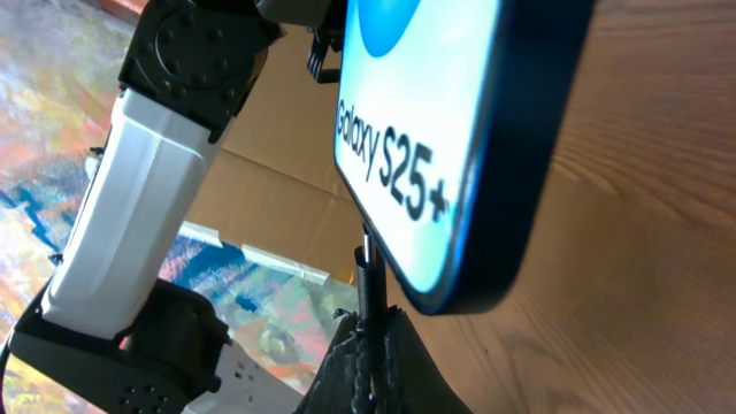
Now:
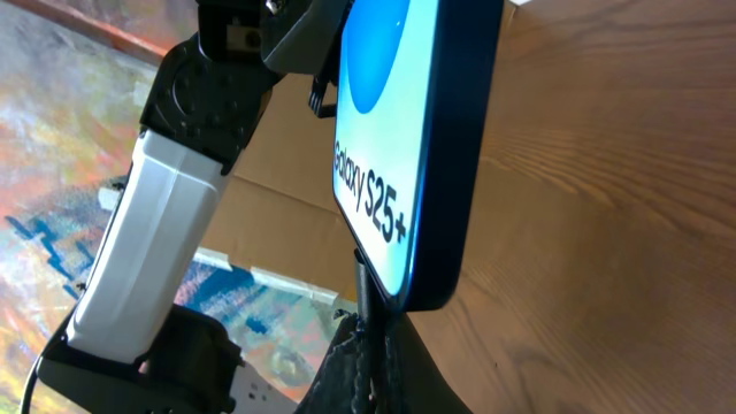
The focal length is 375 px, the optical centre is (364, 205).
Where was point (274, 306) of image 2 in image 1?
[264, 284]
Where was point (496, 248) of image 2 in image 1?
hidden
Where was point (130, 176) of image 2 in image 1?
[109, 140]
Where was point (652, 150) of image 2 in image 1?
[660, 137]
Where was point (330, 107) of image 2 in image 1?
[332, 72]
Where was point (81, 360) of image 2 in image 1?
[56, 334]
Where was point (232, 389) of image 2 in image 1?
[218, 368]
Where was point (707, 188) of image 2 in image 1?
[717, 178]
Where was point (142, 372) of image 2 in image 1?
[122, 348]
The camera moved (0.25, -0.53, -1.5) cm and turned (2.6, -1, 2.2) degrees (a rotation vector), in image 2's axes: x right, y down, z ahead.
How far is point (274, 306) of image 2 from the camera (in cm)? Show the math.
Same point in image 1: (264, 284)
Lens distortion: small
With the camera's turn undone = (264, 284) rotated by (-2.6, 1, -2.2) degrees = (273, 305)
Shift in x = 273 - 274 = -1 px, too small to triangulate
Estimated depth ≈ 99.1 cm
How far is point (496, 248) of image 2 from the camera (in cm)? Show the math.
Same point in image 1: hidden, so can't triangulate
Estimated depth ≈ 59.1 cm
